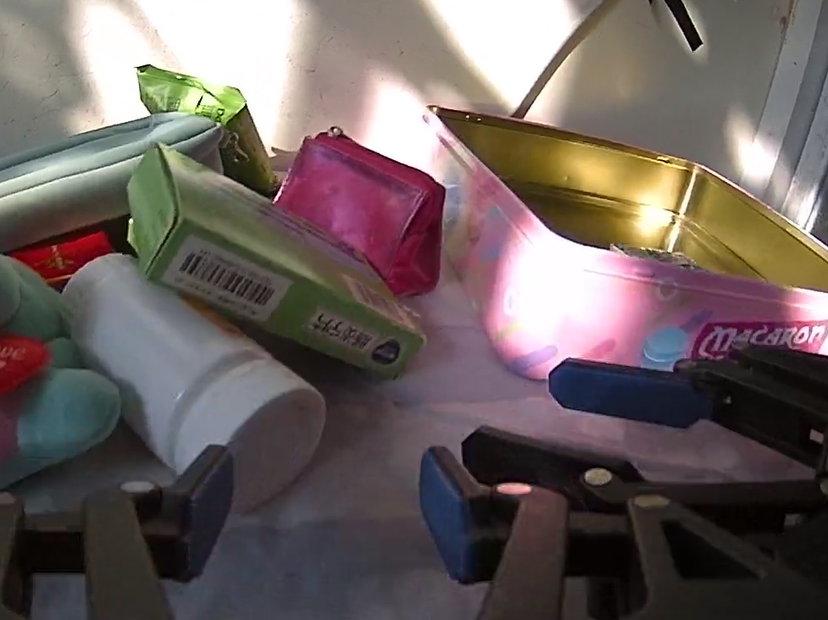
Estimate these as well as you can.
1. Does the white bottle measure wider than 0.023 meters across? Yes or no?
yes
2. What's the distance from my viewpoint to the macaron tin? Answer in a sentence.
Seen from the camera, the macaron tin lies at a depth of 0.279 meters.
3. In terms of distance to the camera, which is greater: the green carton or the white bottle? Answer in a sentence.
Comparing the green carton with the white bottle, the object at greater depth is the green carton.
